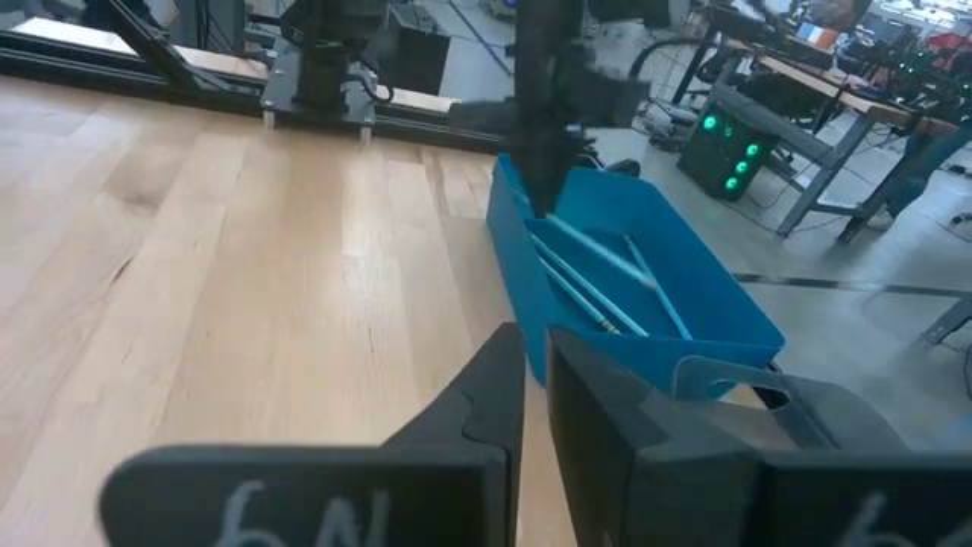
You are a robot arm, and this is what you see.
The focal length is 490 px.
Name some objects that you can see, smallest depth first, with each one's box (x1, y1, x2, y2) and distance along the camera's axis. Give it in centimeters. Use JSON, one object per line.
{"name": "wooden desk", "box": [0, 77, 574, 547], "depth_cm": 33.8}
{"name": "blue plastic bin", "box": [488, 155, 784, 392], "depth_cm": 40.9}
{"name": "black computer tower", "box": [380, 3, 451, 96], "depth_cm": 227.1}
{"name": "wooden desk", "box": [727, 40, 955, 134], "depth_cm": 276.2}
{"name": "black computer tower", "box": [677, 105, 779, 201], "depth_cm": 314.5}

